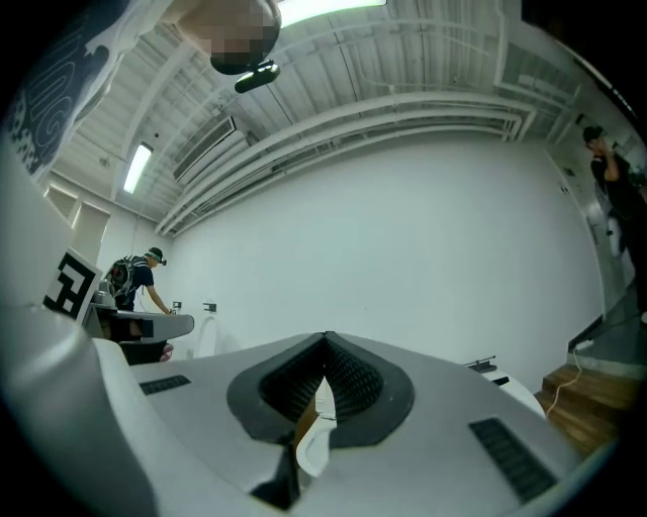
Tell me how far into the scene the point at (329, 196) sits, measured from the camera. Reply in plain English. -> 1378 millimeters, roughly.
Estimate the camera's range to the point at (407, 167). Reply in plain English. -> I'd say 1175 millimeters.
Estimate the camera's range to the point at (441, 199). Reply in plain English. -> 1001 millimeters or so.
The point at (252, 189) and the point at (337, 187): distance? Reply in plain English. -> Estimated: 1107 millimeters.
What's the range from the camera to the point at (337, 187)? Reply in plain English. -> The point at (337, 187) sits about 1378 millimeters away.
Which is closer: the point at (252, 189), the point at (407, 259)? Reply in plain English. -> The point at (407, 259) is in front.
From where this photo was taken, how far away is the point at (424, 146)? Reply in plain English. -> I'd say 1170 millimeters.
